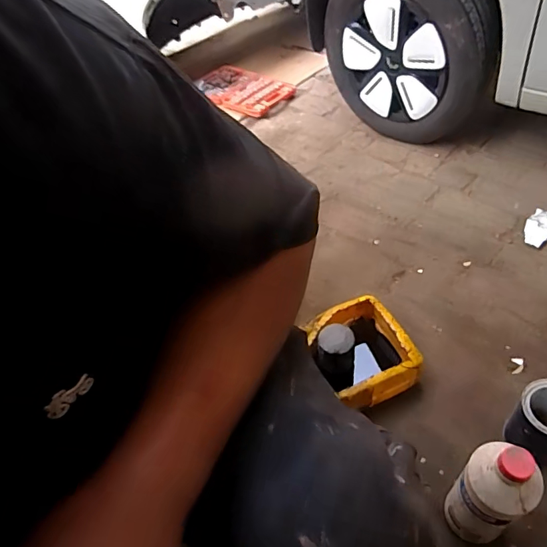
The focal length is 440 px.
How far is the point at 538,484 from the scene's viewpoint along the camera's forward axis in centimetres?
49.3

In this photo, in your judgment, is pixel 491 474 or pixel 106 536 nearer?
pixel 106 536

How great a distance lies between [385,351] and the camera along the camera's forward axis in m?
0.96

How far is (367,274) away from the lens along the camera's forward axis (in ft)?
3.60

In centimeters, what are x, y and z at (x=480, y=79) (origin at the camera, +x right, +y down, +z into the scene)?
(58.9, -54.3, 123.9)

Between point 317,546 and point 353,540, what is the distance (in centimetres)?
2.1

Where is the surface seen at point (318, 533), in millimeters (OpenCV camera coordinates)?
(26, 147, 234)

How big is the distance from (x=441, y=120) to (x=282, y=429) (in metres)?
1.34

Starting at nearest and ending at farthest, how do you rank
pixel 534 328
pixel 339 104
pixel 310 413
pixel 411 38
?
pixel 310 413
pixel 534 328
pixel 411 38
pixel 339 104

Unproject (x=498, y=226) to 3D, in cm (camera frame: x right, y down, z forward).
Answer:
(61.4, -12.5, 115.0)

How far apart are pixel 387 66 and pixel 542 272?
764 mm

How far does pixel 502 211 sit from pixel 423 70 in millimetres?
466

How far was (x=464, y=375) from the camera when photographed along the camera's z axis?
851mm

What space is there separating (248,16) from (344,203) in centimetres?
154.1

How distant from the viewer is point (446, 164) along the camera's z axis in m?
1.39

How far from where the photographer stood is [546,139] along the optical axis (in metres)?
1.35

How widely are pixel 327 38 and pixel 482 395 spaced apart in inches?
46.41

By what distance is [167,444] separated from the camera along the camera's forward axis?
0.835 ft

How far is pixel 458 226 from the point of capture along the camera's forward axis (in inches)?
45.92

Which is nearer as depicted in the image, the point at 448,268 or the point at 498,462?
the point at 498,462

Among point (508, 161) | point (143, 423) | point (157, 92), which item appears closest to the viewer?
point (157, 92)

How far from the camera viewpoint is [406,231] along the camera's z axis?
46.41 inches

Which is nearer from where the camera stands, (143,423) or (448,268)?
(143,423)
